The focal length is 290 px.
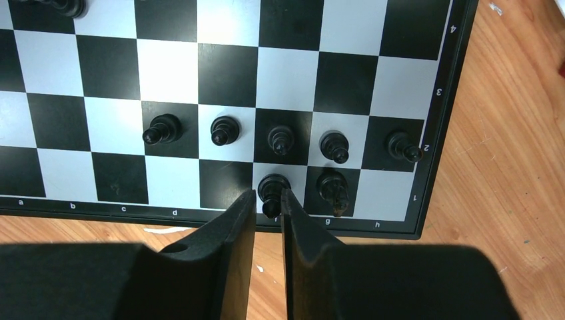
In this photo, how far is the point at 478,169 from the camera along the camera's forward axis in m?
0.186

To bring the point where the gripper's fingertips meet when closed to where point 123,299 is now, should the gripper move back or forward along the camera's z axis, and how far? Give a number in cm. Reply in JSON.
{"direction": "back", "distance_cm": 11.5}

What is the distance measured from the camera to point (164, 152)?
0.539 ft

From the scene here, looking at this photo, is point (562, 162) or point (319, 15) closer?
point (319, 15)

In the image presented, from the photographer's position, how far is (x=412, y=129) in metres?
0.161

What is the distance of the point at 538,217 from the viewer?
0.196 metres

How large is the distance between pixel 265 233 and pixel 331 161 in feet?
0.238

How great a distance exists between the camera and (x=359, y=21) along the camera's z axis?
14.4cm

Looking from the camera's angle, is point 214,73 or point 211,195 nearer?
point 214,73

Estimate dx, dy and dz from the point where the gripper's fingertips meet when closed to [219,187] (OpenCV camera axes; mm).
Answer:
(-30, -2, 21)

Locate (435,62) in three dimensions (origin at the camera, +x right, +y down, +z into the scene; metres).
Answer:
(0.082, -0.051, 0.150)

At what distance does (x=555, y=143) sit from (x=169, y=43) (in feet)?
0.785

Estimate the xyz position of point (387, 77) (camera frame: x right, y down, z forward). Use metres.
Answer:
(0.057, -0.043, 0.152)

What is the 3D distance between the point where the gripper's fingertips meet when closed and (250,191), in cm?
1.2

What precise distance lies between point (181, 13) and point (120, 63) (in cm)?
4.2

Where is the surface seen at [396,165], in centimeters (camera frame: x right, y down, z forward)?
(6.8, 0.4, 16.7)

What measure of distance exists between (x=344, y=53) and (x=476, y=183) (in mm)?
127

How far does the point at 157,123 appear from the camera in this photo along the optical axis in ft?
0.495

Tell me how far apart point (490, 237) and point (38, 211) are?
0.986ft

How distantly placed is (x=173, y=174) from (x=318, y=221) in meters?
0.092

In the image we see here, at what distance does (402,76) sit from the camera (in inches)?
5.99

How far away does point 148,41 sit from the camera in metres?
0.146

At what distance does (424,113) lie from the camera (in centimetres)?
15.8

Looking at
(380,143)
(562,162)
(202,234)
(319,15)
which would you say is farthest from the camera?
(562,162)

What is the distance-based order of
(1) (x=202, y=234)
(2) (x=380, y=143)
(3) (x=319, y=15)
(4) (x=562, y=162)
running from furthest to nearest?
(4) (x=562, y=162) > (2) (x=380, y=143) > (3) (x=319, y=15) > (1) (x=202, y=234)

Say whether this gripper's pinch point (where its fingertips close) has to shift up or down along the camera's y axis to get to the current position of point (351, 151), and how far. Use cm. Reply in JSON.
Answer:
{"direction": "up", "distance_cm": 2.4}
